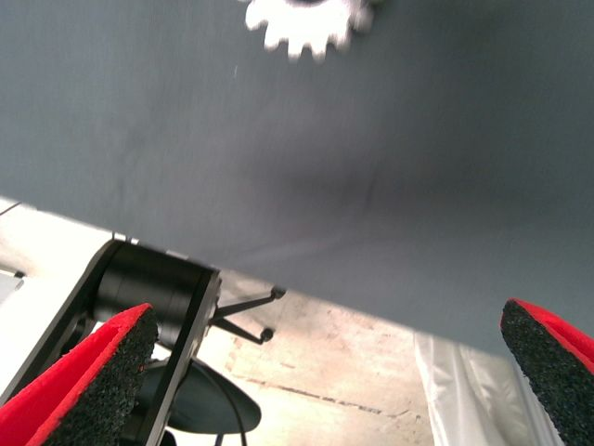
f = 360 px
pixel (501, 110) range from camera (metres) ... 0.136
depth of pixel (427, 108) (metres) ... 0.139
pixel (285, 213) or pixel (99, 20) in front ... pixel (99, 20)
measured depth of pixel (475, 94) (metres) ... 0.133
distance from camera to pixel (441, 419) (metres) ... 1.025
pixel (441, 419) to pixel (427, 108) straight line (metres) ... 1.127
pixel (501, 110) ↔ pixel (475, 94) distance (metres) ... 0.013
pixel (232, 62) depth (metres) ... 0.137
